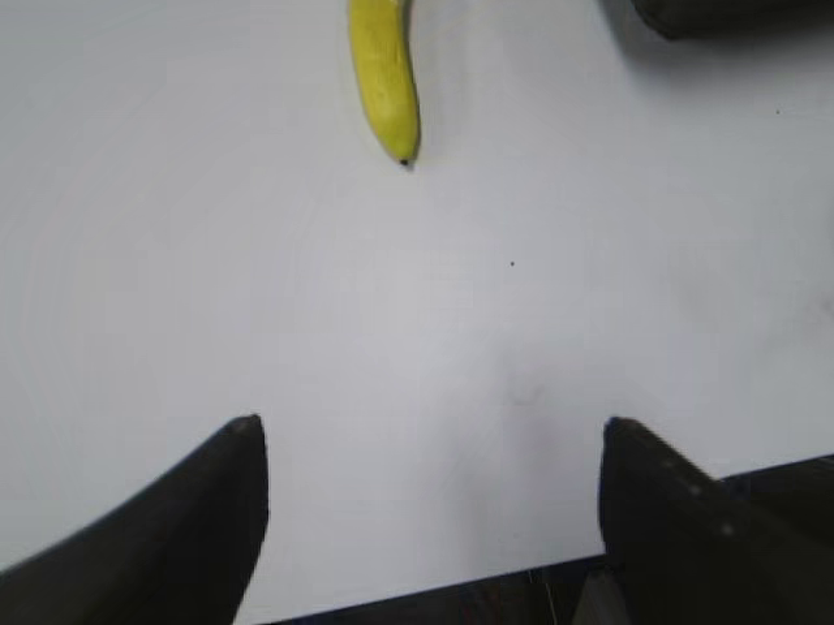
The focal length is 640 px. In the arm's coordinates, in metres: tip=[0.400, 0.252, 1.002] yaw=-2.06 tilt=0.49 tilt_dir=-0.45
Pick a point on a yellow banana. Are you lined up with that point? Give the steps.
Yellow banana: pixel (381, 78)
Spot straight below the gripper: (434, 409)
Gap right in the picture: about -0.031 m
Gap up in the picture: about 0.179 m
Picture right, in the arm's axes = (cos(yaw), sin(yaw)) = (cos(-2.06), sin(-2.06)) = (-0.470, -0.883)
Picture up, in the arm's axes = (-sin(yaw), cos(yaw)) = (0.883, -0.470)
Move = gap right * picture right + gap up * picture up = -0.031 * (-0.470, -0.883) + 0.179 * (0.883, -0.470) = (0.173, -0.057) m
Target = tip + move = (0.400, 0.252) + (0.173, -0.057) = (0.573, 0.195) m
Distance to move = sqrt(0.173^2 + (-0.057)^2) = 0.182 m
Lined up (within 0.02 m)? 0.182 >= 0.02, so no
